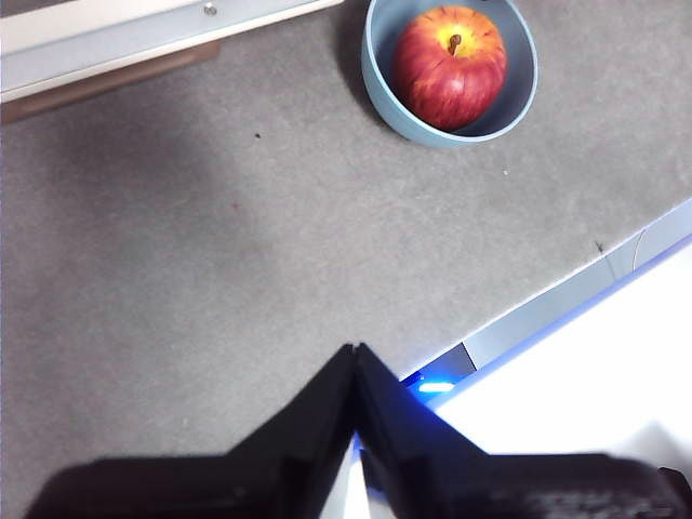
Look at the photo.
Between the bowl at pixel (522, 77) and the lowered oven door at pixel (131, 43), the one closer to the camera is the lowered oven door.
As far as I can tell, point (44, 389) is 25.7 cm from the camera.
The depth at point (171, 367) is 27.6 cm.
Between point (44, 389) and the lowered oven door at pixel (131, 43), the distance is 18.8 cm.
As the crow flies, point (391, 434) to the bowl at pixel (522, 77) is 29.9 cm.
The distance separating point (527, 385) and point (386, 188) is roughly 16.7 cm.
Point (391, 434) appears at a camera distance of 8.4 cm.
Between point (527, 385) and point (150, 110), the one closer to the camera is point (150, 110).
